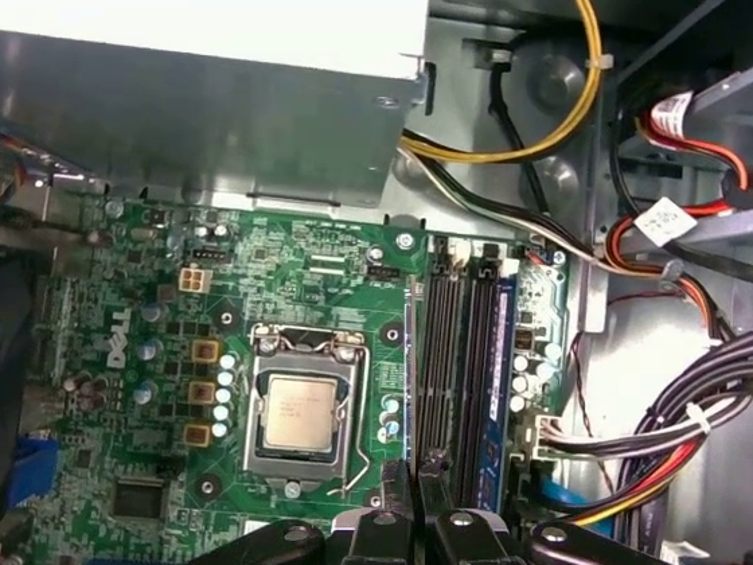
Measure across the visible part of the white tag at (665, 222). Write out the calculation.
Real span ≈ 1.3 cm
Edges: (652, 206), (677, 237)
Span in the image = √((677 − 652)² + (237 − 206)²) = 40 px
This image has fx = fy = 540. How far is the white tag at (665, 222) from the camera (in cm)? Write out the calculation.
Depth = focal length × real span ÷ span in the image = 540 × 1.3 ÷ 40 = 17.6 cm
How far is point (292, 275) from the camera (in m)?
0.24
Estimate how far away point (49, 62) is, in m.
0.12
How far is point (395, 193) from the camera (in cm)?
25.9
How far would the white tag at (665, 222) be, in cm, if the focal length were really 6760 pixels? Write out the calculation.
Depth = focal length × real span ÷ span in the image = 6760 × 1.3 ÷ 40 = 219.7 cm
